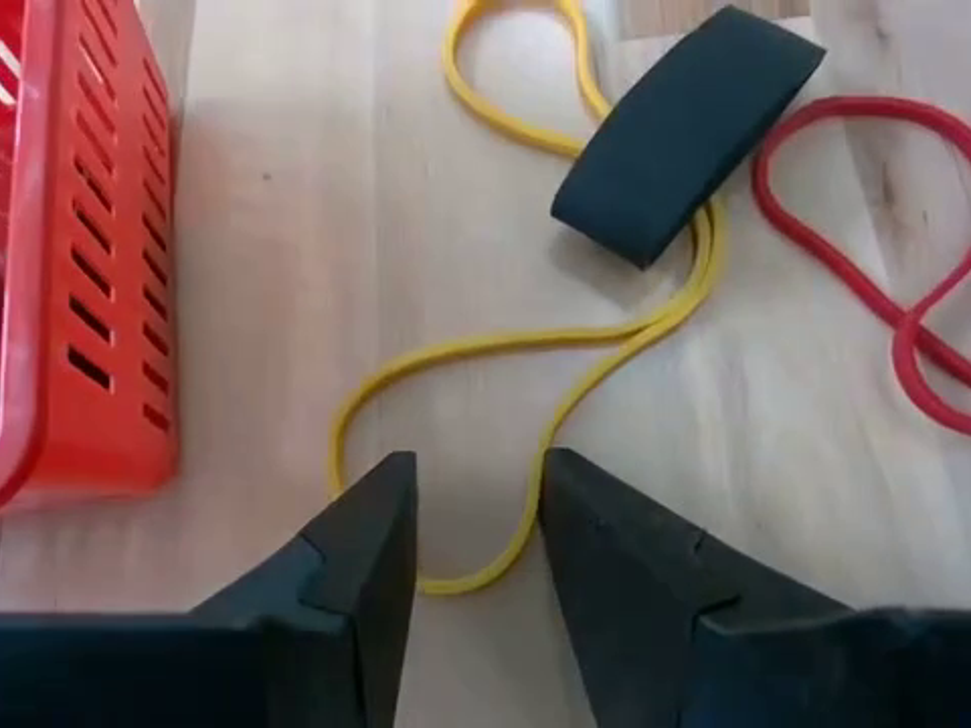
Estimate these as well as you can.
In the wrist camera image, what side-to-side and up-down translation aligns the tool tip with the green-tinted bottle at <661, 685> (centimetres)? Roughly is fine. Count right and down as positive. not in the image
How far from the camera would you say the red basket at <81, 263> is (centimetres)? Roughly is fine. 8
